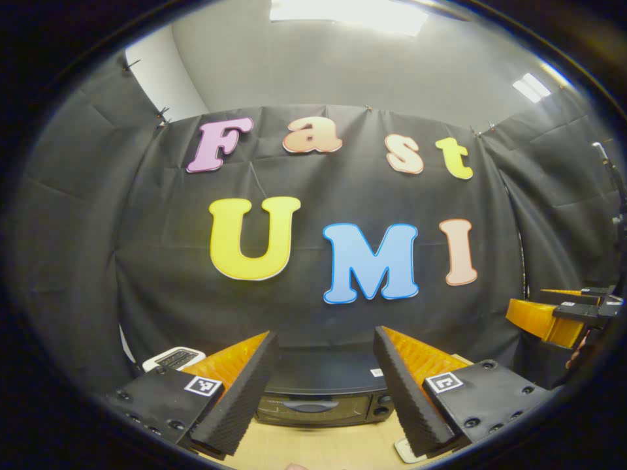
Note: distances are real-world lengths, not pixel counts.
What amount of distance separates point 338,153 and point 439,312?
2.843 ft

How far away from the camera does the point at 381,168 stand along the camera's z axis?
829 millimetres

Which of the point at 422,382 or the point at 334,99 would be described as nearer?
the point at 422,382

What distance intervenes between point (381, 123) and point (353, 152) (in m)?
0.304

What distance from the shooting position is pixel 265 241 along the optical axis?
746 millimetres

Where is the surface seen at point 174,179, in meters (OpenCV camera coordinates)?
(-0.640, -0.294, 0.771)

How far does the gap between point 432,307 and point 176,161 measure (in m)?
1.343

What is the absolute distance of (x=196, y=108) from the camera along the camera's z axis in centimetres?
166.3

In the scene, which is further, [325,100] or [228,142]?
[325,100]

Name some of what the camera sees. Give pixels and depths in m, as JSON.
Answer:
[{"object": "electric oven", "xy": [321, 398], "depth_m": 0.305}]

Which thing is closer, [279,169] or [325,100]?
[279,169]

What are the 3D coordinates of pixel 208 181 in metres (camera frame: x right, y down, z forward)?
(-0.450, -0.259, 0.784)

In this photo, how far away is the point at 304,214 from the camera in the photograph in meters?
0.771

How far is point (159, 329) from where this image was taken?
63.0 cm

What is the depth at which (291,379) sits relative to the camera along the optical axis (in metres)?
0.382

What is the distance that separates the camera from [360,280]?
70.7 centimetres

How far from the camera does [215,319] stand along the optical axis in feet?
2.180

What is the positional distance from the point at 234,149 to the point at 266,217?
415 mm
